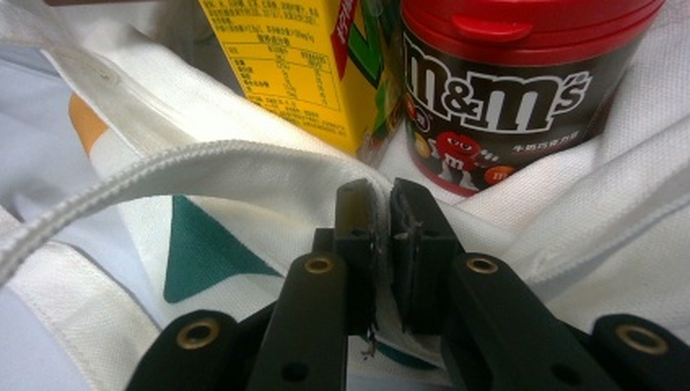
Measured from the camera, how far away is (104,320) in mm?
121

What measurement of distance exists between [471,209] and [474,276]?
62mm

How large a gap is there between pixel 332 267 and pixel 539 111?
0.070 metres

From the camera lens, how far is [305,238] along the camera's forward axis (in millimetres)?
100

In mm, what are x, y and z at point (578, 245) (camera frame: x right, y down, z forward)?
(57, 12, 85)

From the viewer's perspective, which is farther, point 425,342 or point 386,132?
point 386,132

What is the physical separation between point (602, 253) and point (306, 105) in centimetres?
9.1

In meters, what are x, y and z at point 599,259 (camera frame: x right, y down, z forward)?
(0.061, 0.015, 0.084)

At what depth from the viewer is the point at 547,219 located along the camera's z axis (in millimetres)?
91

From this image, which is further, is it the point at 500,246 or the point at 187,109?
the point at 187,109

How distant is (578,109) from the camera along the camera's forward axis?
96mm

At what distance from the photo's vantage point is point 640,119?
0.103 meters

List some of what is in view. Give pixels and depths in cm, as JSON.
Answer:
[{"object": "yellow carton", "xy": [285, 65], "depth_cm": 10.6}, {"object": "round candy tub", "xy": [510, 90], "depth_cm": 9.0}]

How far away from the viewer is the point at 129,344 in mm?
114

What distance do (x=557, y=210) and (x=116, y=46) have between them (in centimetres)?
16.9

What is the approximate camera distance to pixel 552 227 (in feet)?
0.295

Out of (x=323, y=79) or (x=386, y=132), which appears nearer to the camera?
(x=323, y=79)

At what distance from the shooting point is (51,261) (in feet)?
0.456
